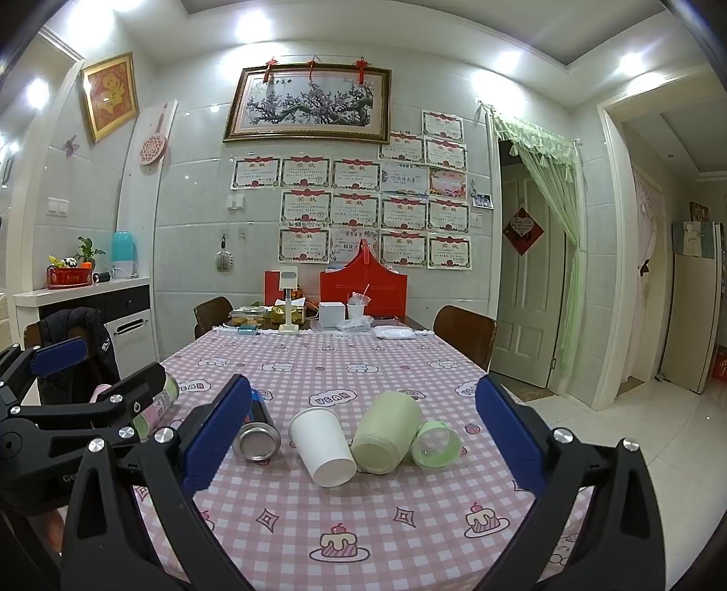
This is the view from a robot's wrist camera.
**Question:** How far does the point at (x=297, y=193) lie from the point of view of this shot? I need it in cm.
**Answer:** Roughly 142.1 centimeters from the viewpoint.

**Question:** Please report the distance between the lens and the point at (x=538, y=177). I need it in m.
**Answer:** Approximately 1.524 meters.

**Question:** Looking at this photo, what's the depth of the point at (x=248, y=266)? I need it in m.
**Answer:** It's 1.436 meters away.

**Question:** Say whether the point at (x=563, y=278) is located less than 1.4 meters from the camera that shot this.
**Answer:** No

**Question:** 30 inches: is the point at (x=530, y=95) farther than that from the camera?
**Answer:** Yes

